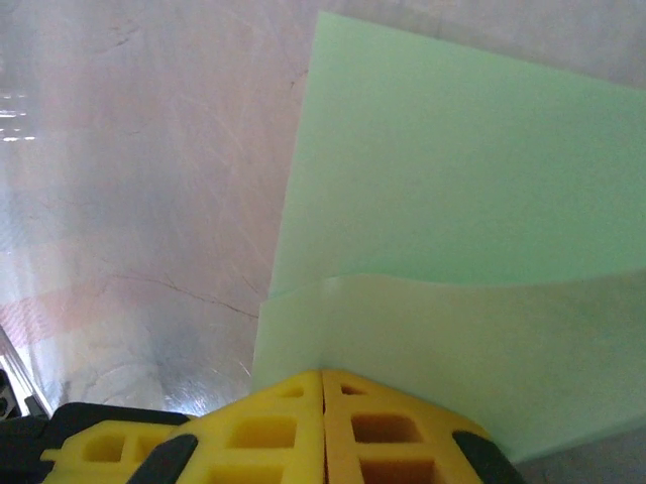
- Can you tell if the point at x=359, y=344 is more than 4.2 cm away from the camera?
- yes
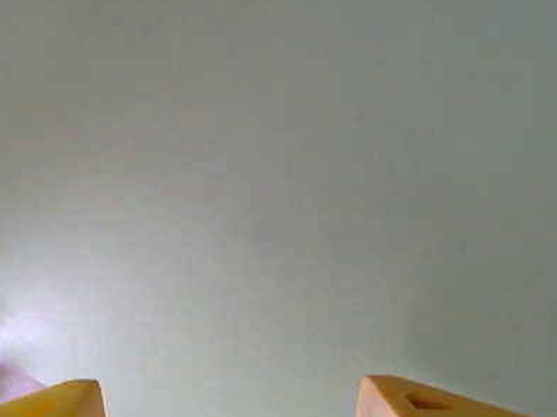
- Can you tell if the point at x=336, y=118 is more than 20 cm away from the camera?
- no
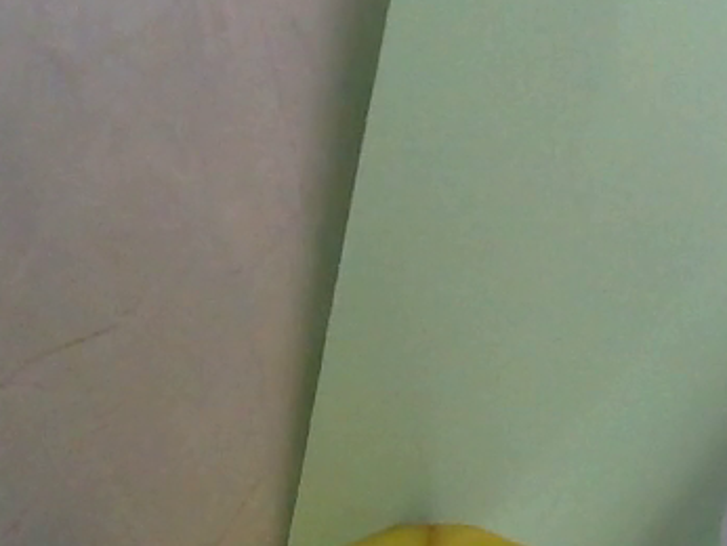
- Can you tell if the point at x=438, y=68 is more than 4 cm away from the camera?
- yes
